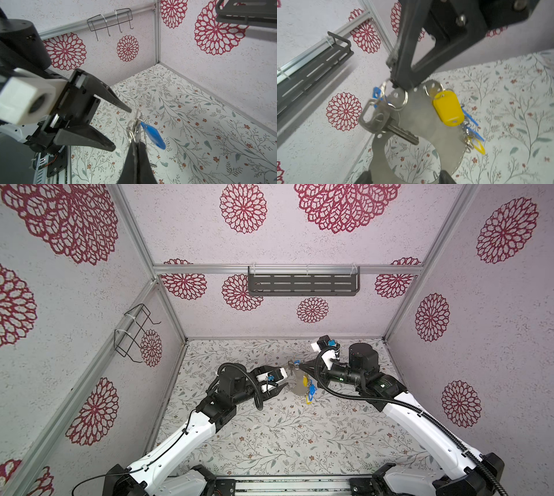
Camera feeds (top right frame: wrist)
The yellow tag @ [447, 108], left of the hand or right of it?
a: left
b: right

b

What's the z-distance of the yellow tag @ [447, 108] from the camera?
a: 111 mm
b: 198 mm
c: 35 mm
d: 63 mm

a

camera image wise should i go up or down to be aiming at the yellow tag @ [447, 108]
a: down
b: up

b

